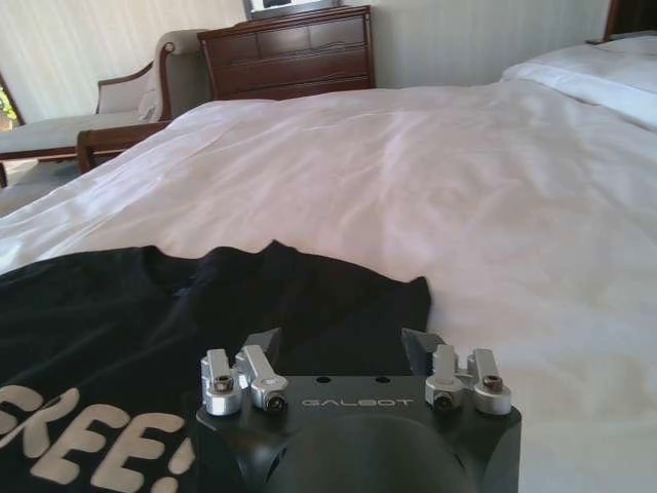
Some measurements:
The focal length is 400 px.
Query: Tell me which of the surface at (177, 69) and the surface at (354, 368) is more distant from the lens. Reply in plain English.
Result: I'd go with the surface at (177, 69).
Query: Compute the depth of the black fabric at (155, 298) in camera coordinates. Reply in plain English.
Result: 39.3 cm or so.
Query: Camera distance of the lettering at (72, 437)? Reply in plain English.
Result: Roughly 26.5 cm.
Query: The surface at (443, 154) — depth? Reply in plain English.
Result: I'd estimate 61.4 cm.
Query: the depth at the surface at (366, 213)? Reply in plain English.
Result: Depth: 49.5 cm.
